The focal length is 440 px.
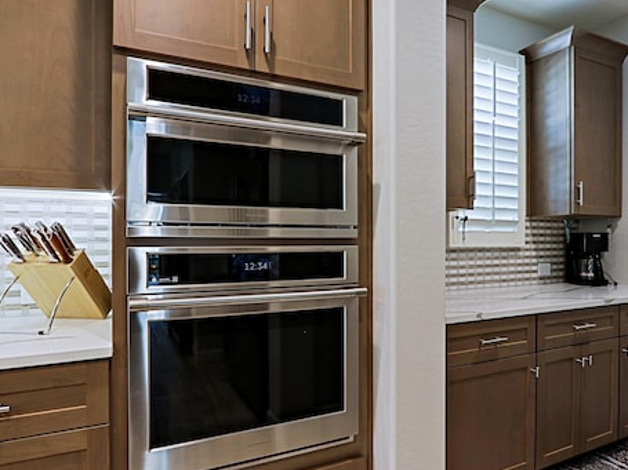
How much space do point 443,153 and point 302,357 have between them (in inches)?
37.4

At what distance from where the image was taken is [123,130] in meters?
1.31

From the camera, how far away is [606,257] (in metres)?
3.15

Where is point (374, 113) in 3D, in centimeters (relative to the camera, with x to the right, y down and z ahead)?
(24, -47, 169)

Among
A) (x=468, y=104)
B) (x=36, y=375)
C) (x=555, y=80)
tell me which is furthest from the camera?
(x=555, y=80)

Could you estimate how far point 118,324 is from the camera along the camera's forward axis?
4.32ft

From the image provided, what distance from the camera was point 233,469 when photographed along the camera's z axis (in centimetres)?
146

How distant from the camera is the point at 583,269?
3077mm

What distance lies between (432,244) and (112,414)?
4.01 ft

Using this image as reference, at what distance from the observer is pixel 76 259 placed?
1611 millimetres

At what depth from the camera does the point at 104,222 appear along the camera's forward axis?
75.4 inches

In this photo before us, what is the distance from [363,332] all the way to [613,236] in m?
2.43

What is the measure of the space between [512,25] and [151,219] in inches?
111

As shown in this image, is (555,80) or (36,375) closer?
(36,375)

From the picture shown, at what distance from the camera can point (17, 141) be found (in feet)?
4.81

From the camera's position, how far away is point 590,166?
2821mm

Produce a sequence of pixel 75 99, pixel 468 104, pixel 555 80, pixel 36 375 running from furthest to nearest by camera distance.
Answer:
pixel 555 80, pixel 468 104, pixel 75 99, pixel 36 375

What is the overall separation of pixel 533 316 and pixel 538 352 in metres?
0.18

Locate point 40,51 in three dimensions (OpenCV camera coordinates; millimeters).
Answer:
(-888, -598, 1480)

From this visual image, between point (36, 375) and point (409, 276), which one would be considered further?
point (409, 276)

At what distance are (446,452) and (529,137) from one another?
7.04 ft

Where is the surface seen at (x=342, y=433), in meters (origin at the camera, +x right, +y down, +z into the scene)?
(0.11, 0.74, 1.63)

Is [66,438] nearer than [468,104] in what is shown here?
Yes
